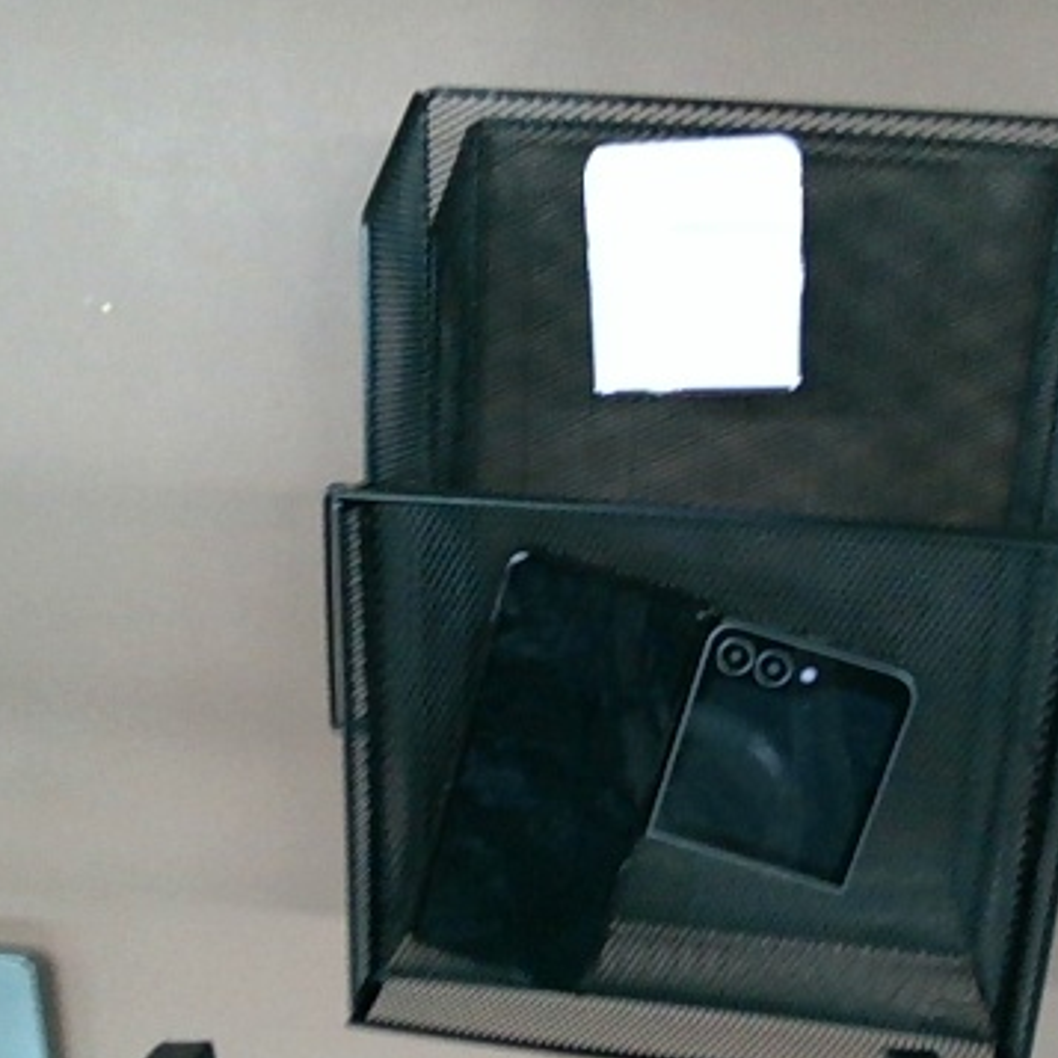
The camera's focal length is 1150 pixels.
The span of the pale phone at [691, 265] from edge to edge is 0.076 m.
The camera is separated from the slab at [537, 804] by 0.410 m.
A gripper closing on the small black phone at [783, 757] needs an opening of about 0.070 m.
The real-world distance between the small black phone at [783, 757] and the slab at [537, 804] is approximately 0.089 m.
